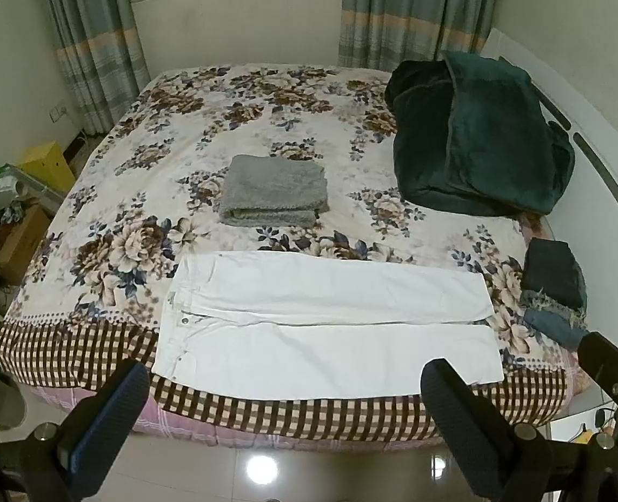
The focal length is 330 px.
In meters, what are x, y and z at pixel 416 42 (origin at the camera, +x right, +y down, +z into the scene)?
(0.662, -1.238, 1.625)

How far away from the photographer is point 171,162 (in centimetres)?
102.6

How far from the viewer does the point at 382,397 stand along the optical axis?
2.012ft

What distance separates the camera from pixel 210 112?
1242 millimetres

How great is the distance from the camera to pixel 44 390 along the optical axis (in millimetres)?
576

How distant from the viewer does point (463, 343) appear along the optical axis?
69.6 centimetres

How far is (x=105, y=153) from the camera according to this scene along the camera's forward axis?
42.33 inches

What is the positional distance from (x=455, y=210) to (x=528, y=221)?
312mm

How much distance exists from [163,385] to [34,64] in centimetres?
222.3

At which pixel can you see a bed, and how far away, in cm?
[129,198], 91.1 cm

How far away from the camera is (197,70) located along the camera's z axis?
1.566 metres

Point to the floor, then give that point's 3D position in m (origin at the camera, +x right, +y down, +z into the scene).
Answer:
(334, 469), at (0.108, 0.793, 1.022)

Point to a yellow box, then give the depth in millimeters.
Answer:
[47, 163], 1364 millimeters

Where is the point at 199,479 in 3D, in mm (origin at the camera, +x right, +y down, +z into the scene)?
(-378, 819, 940)

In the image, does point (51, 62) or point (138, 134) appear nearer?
point (138, 134)

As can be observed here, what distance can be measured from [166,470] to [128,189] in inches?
39.61

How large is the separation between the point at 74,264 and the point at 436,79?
1.350m

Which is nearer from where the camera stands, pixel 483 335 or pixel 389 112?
pixel 483 335

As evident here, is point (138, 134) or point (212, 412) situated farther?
point (138, 134)

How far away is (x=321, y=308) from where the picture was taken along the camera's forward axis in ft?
2.389
